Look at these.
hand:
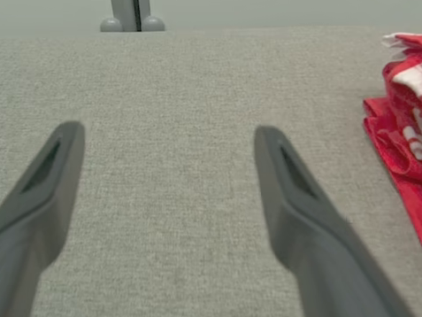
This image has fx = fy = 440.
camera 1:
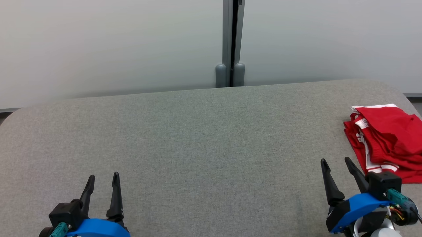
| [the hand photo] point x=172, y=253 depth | 9 inches |
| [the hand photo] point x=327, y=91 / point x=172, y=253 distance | 7 inches |
